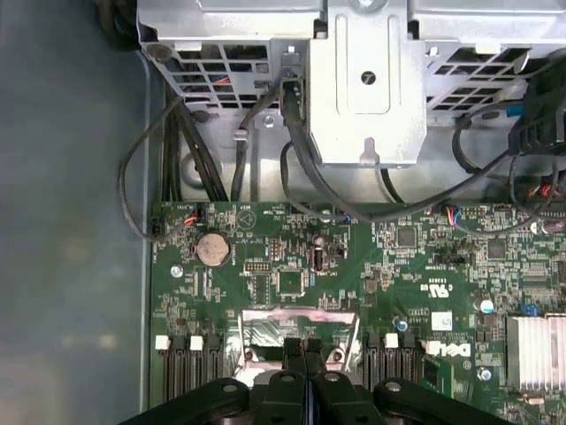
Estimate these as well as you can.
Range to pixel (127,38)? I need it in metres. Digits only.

0.172

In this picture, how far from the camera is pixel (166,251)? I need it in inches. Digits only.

8.8

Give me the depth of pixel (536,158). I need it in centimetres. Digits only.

23.3

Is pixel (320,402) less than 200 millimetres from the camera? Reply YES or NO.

YES

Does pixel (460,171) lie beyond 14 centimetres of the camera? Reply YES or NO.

YES

